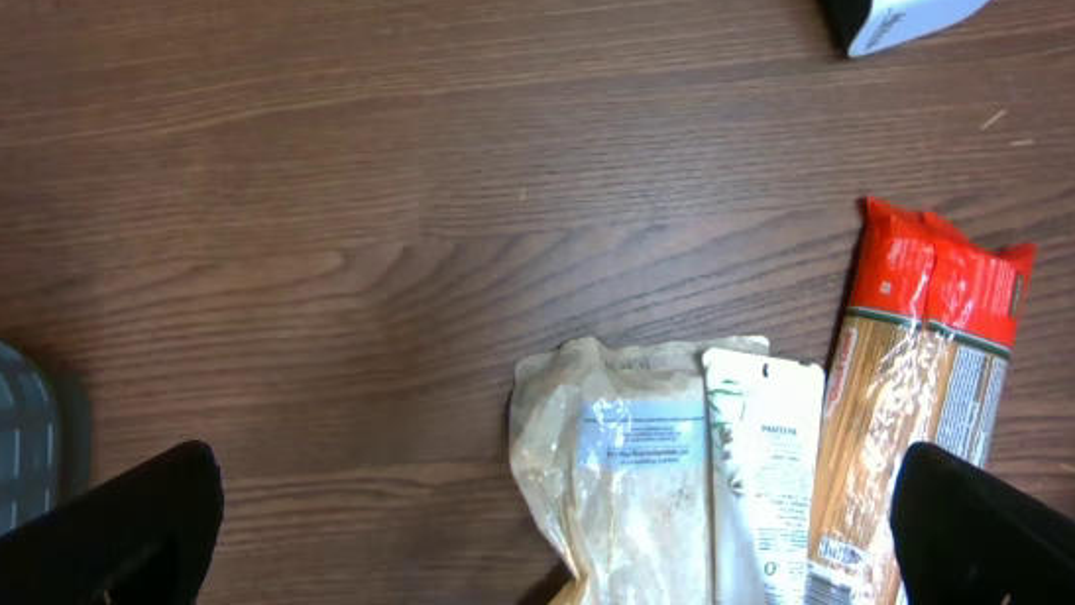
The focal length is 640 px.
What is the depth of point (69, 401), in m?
0.359
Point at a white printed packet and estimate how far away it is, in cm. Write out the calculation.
Position in the image: (765, 389)
Opposite edges: (712, 477), (812, 477)
Apparent size = 812 − 712 = 100 px
Real size ≈ 5.2 cm
Depth = focal length × real size / apparent size = 640 × 5.2 / 100 = 33.3 cm
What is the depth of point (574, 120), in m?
0.379
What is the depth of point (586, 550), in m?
0.313
